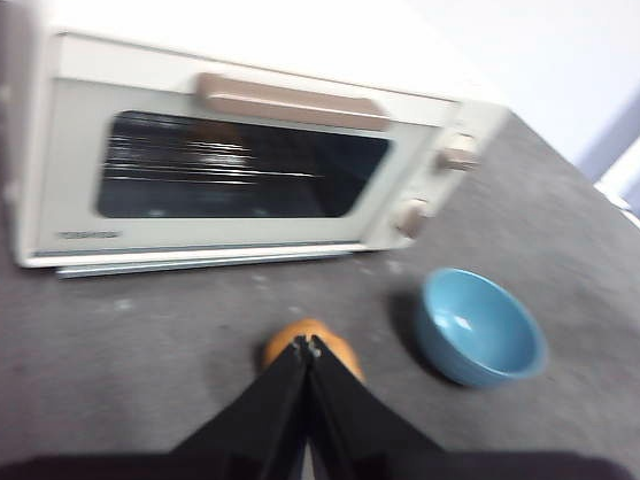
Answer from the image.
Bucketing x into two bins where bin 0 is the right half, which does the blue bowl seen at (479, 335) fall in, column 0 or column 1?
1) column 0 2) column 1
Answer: 1
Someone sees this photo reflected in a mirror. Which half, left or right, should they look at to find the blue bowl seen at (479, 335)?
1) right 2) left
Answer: 2
